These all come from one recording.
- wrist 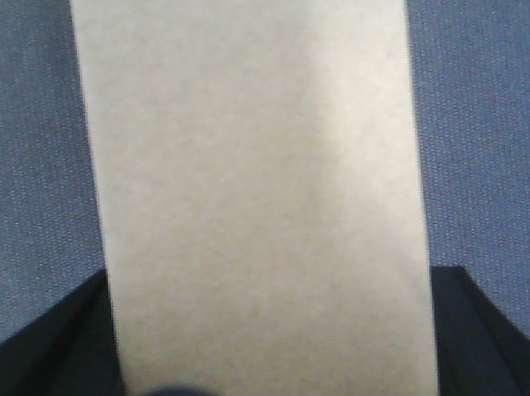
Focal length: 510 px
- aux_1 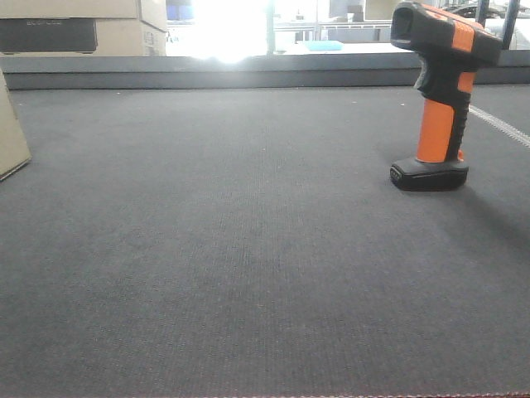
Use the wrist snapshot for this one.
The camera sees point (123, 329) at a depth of three inches.
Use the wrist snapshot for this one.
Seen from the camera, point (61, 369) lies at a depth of three inches.
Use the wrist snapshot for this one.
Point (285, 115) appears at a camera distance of three inches.
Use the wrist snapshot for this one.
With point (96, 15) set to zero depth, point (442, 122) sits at six inches.
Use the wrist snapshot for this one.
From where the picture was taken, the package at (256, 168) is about three inches away.
